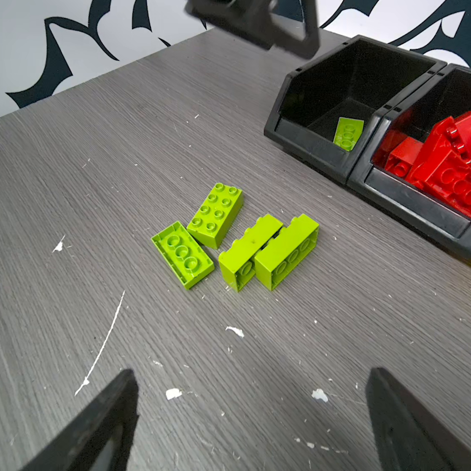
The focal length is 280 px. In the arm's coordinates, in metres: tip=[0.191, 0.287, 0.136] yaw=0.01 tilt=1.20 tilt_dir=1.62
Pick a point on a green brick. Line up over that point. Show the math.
Green brick: at (186, 257)
Going straight down, the gripper lands at: (268, 435)
Error right in the picture ≈ -0.072 m
Error up in the picture ≈ 0.127 m
Picture right, in the arm's axes = (cos(yaw), sin(yaw)) = (cos(0.01), sin(0.01)) = (1.000, 0.010)
Picture up, in the arm's axes = (-sin(yaw), cos(yaw)) = (-0.010, 1.000)
Move = error right * picture right + error up * picture up = -0.072 * (1.000, 0.010) + 0.127 * (-0.010, 1.000) = (-0.073, 0.126) m
Target = tip + move = (0.191, 0.287) + (-0.073, 0.126) = (0.118, 0.413) m
Length of the move = sqrt((-0.073)^2 + 0.126^2) = 0.146 m
Lined up to begin with (within 0.02 m)? 0.146 >= 0.02, so no
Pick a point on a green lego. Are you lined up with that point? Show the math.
Green lego: at (214, 216)
Going straight down, the gripper lands at: (268, 435)
Error right in the picture ≈ -0.046 m
Error up in the picture ≈ 0.164 m
Picture right, in the arm's axes = (cos(yaw), sin(yaw)) = (cos(0.01), sin(0.01)) = (1.000, 0.010)
Picture up, in the arm's axes = (-sin(yaw), cos(yaw)) = (-0.010, 1.000)
Move = error right * picture right + error up * picture up = -0.046 * (1.000, 0.010) + 0.164 * (-0.010, 1.000) = (-0.048, 0.164) m
Target = tip + move = (0.191, 0.287) + (-0.048, 0.164) = (0.143, 0.451) m
Length of the move = sqrt((-0.048)^2 + 0.164^2) = 0.171 m
Lined up (within 0.02 m)? 0.171 >= 0.02, so no
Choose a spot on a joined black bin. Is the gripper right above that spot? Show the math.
Joined black bin: at (352, 83)
Going straight down, the gripper lands at: (268, 435)
Error right in the picture ≈ 0.140 m
Error up in the picture ≈ 0.388 m
Picture right, in the arm's axes = (cos(yaw), sin(yaw)) = (cos(0.01), sin(0.01)) = (1.000, 0.010)
Picture up, in the arm's axes = (-sin(yaw), cos(yaw)) = (-0.010, 1.000)
Move = error right * picture right + error up * picture up = 0.140 * (1.000, 0.010) + 0.388 * (-0.010, 1.000) = (0.136, 0.389) m
Target = tip + move = (0.191, 0.287) + (0.136, 0.389) = (0.327, 0.676) m
Length of the move = sqrt(0.136^2 + 0.389^2) = 0.412 m
Lined up (within 0.02 m)? 0.412 >= 0.02, so no
